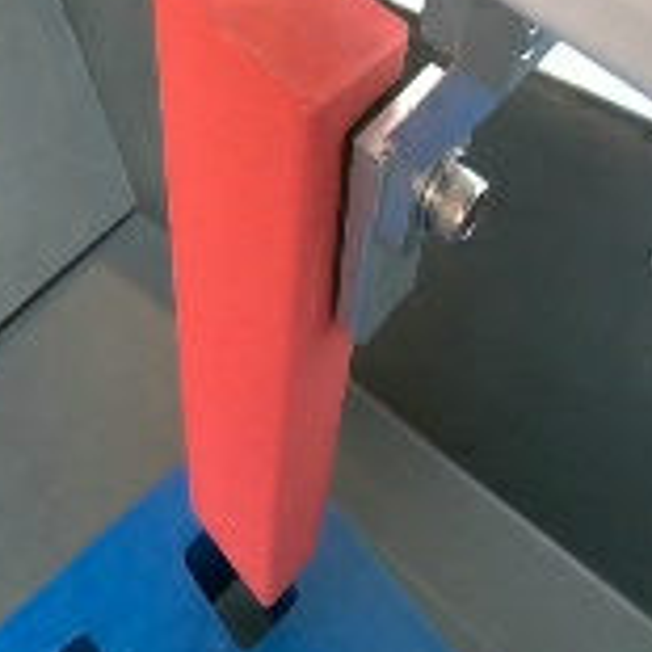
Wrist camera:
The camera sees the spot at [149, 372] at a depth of 0.374 m.
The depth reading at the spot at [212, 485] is 0.205 m.
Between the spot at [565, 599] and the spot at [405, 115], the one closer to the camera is the spot at [405, 115].
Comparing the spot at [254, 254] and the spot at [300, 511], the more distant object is the spot at [300, 511].
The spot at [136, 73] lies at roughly 0.408 m from the camera.
